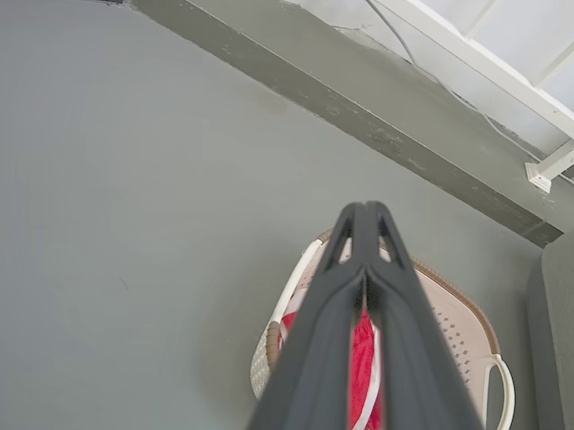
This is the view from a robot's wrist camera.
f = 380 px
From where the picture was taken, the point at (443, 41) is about 71cm away.
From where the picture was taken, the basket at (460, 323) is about 50cm away.
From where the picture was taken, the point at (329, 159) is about 73cm away.
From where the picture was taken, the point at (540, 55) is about 85cm away.
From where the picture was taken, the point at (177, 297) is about 50cm away.
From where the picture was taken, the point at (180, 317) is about 49cm away.
